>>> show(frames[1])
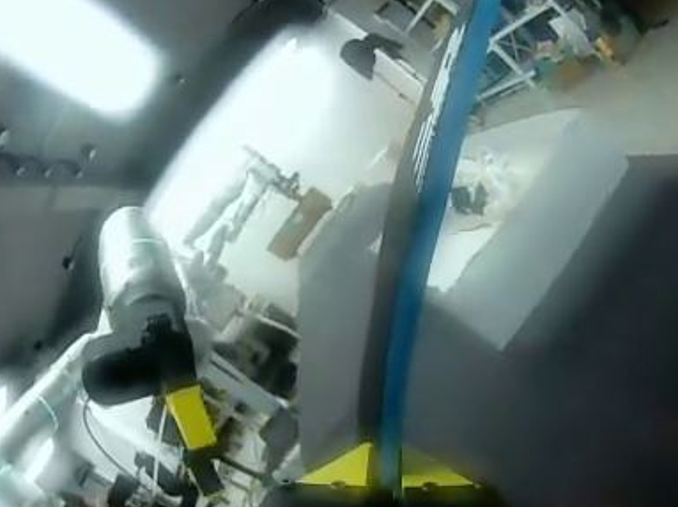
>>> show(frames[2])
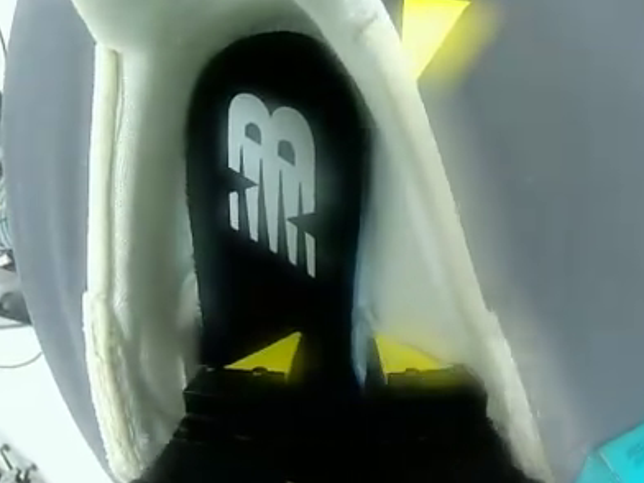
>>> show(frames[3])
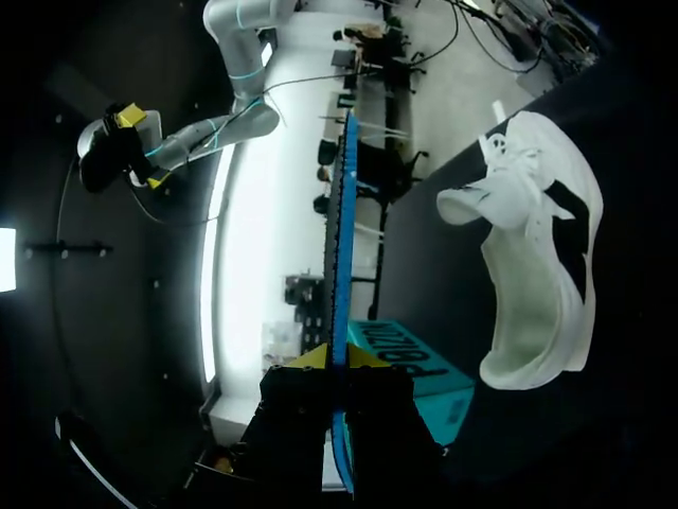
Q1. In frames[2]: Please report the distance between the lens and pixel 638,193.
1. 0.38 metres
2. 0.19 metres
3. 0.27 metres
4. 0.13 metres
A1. 4. 0.13 metres

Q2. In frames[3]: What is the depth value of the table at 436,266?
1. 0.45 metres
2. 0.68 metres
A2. 1. 0.45 metres

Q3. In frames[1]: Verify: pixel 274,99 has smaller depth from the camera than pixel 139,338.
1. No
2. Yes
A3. 1. No

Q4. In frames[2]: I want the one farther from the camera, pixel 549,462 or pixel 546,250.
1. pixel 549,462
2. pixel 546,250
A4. 1. pixel 549,462

